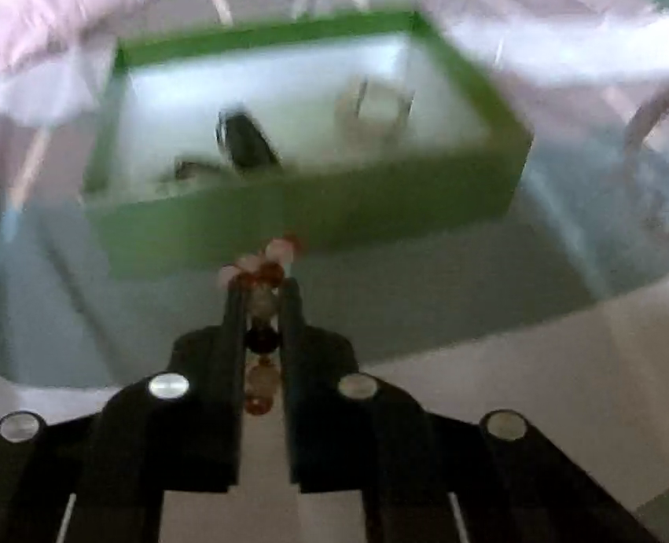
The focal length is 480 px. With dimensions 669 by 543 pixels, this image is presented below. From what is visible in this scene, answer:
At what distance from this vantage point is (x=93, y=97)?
0.409 m

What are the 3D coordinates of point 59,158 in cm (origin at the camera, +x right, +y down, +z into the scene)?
(-23.2, -8.9, 35.3)

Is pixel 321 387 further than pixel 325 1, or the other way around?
pixel 325 1

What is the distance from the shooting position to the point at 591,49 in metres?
0.500

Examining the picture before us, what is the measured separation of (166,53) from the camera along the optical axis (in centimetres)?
36.3

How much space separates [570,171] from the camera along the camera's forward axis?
358 millimetres

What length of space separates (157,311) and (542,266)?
24.4 centimetres

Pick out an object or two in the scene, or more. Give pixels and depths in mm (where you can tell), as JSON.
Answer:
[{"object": "green box", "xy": [306, 214], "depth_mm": 274}, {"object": "dark watch", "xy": [248, 140], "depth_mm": 330}, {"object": "pale bracelet", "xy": [373, 104]}]

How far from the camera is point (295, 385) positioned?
83 millimetres

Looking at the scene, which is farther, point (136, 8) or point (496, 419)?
point (136, 8)

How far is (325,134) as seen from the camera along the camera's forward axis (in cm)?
37.5

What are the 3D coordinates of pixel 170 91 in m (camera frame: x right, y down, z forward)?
(-0.143, -0.156, 0.385)

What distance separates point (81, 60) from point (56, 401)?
0.412 m

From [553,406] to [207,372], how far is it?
221 millimetres

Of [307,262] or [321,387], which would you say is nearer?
[321,387]

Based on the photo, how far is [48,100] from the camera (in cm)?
40.5

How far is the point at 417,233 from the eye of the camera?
12.42 inches

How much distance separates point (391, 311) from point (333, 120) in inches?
7.22
